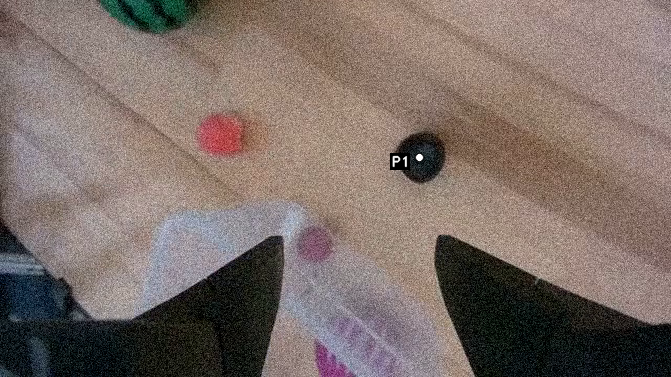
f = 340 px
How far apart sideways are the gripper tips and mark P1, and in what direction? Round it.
Estimate: 3cm to the right.
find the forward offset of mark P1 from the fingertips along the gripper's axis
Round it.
7cm from the fingertips.
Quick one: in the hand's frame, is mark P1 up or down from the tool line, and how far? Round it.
You need 1cm up.
